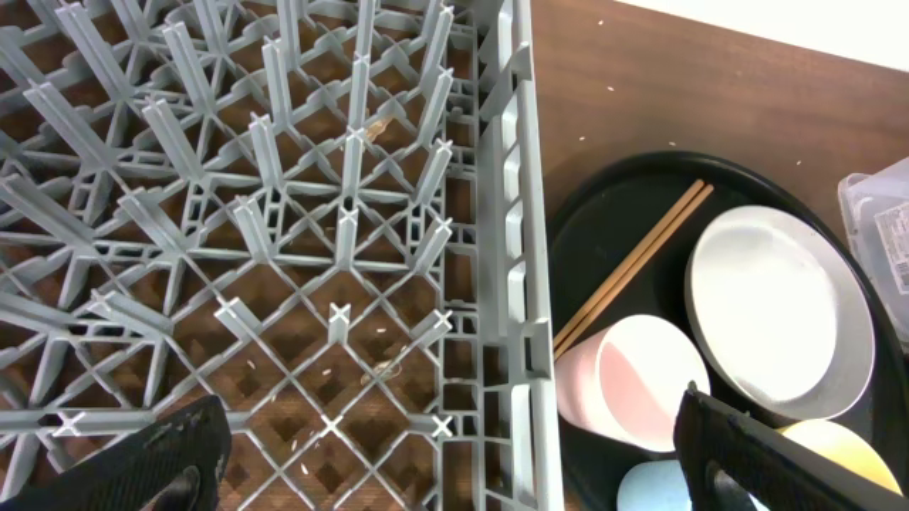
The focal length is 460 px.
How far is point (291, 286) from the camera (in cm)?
30.4
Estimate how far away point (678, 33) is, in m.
0.51
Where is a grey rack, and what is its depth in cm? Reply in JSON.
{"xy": [172, 146], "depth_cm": 27.5}
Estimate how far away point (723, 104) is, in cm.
49.5
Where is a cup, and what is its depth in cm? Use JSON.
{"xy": [627, 374], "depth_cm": 29.1}
